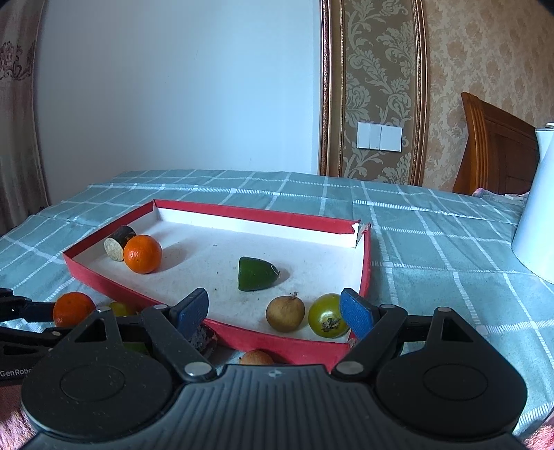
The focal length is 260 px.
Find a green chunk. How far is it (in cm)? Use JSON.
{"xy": [256, 274], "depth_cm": 23.2}
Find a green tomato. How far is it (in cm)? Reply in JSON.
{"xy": [325, 321], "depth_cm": 17.4}
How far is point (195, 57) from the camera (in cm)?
72.4
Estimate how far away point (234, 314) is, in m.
0.212
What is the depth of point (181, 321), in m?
0.098
